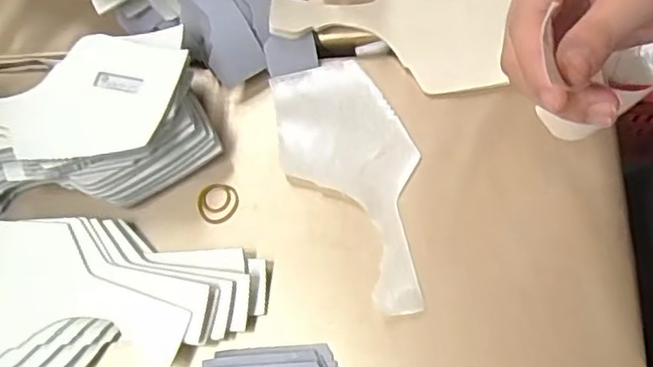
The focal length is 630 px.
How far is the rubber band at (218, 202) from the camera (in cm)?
42.1
